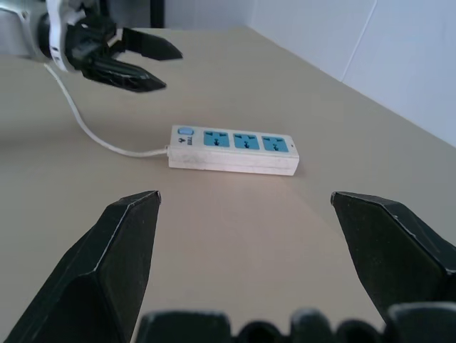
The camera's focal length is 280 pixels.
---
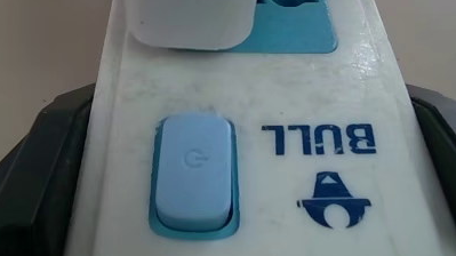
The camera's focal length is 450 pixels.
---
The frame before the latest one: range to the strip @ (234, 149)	367 mm.
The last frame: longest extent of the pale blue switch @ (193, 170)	19 mm.
